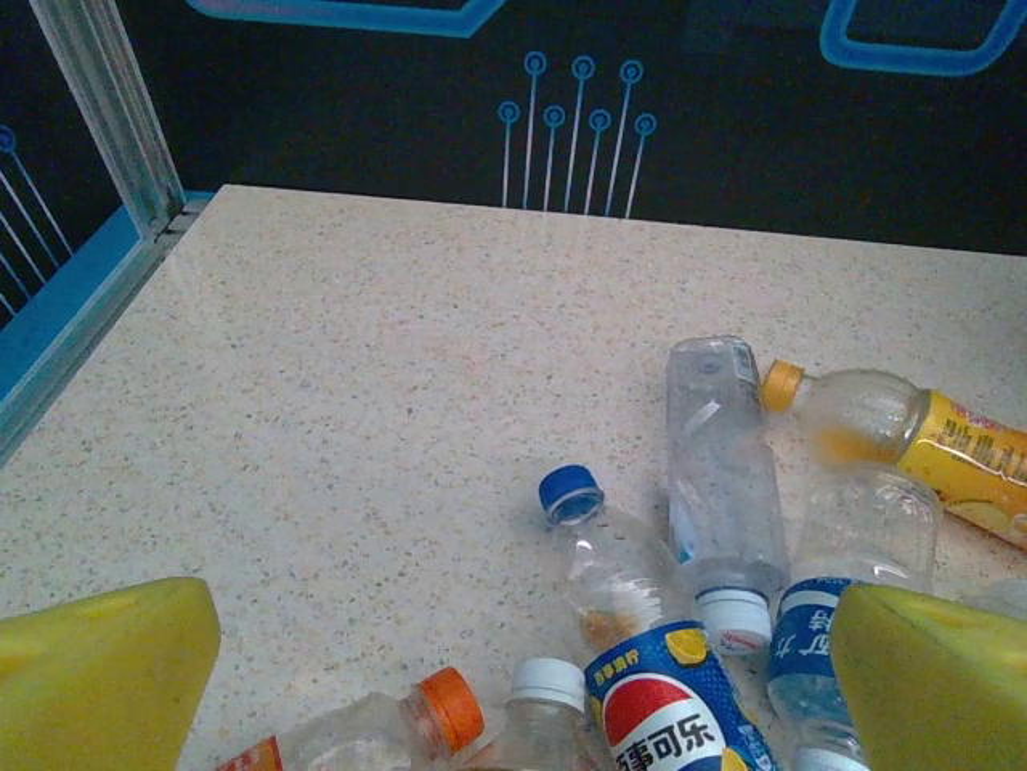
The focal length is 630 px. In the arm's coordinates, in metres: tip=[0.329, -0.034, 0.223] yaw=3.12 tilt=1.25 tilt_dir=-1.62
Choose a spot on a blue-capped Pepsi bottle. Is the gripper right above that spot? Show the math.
Blue-capped Pepsi bottle: at (666, 677)
Where the gripper would land: below the picture
Offset right in the picture ≈ 0.067 m
Offset up in the picture ≈ 0.045 m
Picture right, in the arm's axes = (cos(yaw), sin(yaw)) = (cos(3.12), sin(3.12)) = (-1.000, 0.022)
Picture up, in the arm's axes = (-sin(yaw), cos(yaw)) = (-0.022, -1.000)
Move = offset right × picture right + offset up × picture up = 0.067 × (-1.000, 0.022) + 0.045 × (-0.022, -1.000) = (-0.068, -0.044) m
Goal = tip + move = (0.329, -0.034) + (-0.068, -0.044) = (0.261, -0.078) m
Length of the move = √((-0.068)² + (-0.044)²) = 0.081 m
Lined up (within 0.02 m)? 0.081 ≥ 0.02, so no
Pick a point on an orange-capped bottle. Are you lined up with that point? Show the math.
Orange-capped bottle: at (377, 731)
Where the gripper would land: below the picture
Offset right in the picture ≈ -0.041 m
Offset up in the picture ≈ 0.028 m
Picture right, in the arm's axes = (cos(yaw), sin(yaw)) = (cos(3.12), sin(3.12)) = (-1.000, 0.022)
Picture up, in the arm's axes = (-sin(yaw), cos(yaw)) = (-0.022, -1.000)
Move = offset right × picture right + offset up × picture up = -0.041 × (-1.000, 0.022) + 0.028 × (-0.022, -1.000) = (0.040, -0.029) m
Goal = tip + move = (0.329, -0.034) + (0.040, -0.029) = (0.369, -0.063) m
Length of the move = √(0.040² + (-0.029)²) = 0.049 m
Lined up (within 0.02 m)? 0.049 ≥ 0.02, so no
